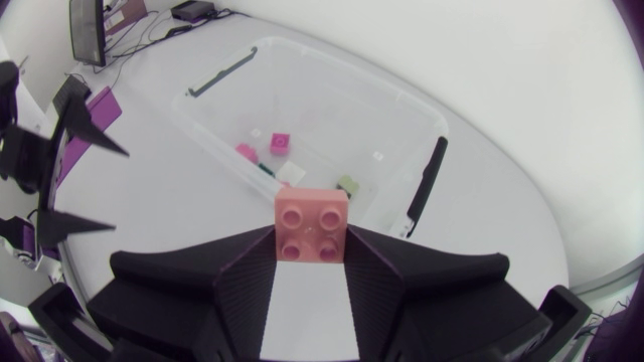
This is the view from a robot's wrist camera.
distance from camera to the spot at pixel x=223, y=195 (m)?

I'd estimate 0.354 meters.

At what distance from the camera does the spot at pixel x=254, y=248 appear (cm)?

About 6.6 centimeters from the camera.

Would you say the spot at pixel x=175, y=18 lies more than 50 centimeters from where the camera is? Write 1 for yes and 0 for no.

1

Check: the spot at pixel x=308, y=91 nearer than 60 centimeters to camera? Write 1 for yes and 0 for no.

1

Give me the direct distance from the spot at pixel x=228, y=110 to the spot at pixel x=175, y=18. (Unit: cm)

Just about 89.2 centimeters.

